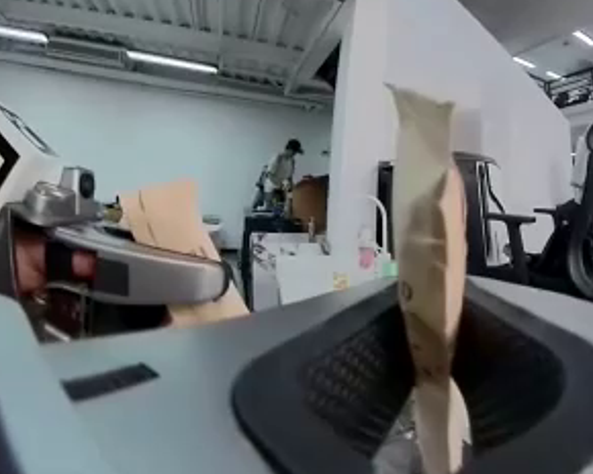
Measured from the camera, pixel (495, 127) is 7.1 ft away.
From pixel (232, 178) to pixel (506, 215) it is 14.2 ft.
Looking at pixel (232, 178) and pixel (209, 13), the camera sits closer to pixel (209, 13).
The depth of pixel (573, 64) is 15.5 ft.
Pixel (217, 139) and pixel (506, 215) differ in depth, and the closer of them is pixel (506, 215).
The distance separating pixel (209, 13) and pixel (217, 139) is roughly 6.5 ft.
From where the picture was taken, pixel (240, 109) is about 15.6 ft away.
